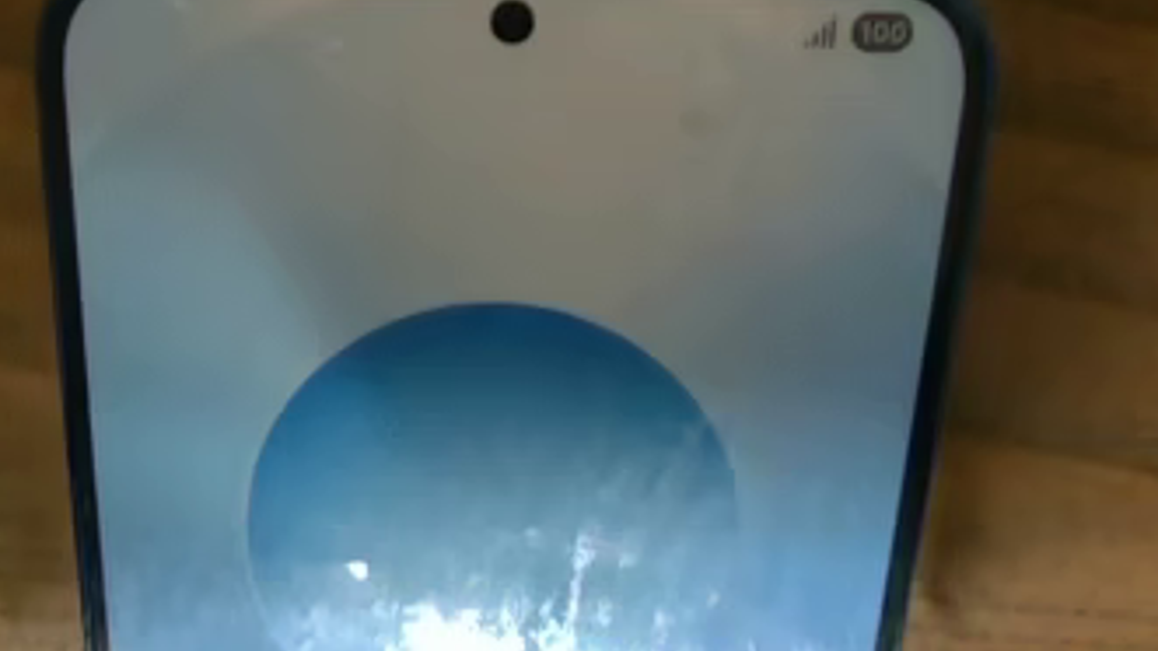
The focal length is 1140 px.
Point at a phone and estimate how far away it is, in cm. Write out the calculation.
Location: (512, 215)
Opposite edges: (71, 472), (928, 472)
Size in the image = 928 - 71 = 857 px
Physical size ≈ 8.1 cm
Distance from the camera = focal length × physical size / size in the image = 1140 × 8.1 / 857 = 10.8 cm
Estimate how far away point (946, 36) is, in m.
0.095
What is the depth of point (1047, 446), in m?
0.107
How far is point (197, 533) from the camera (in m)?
0.109
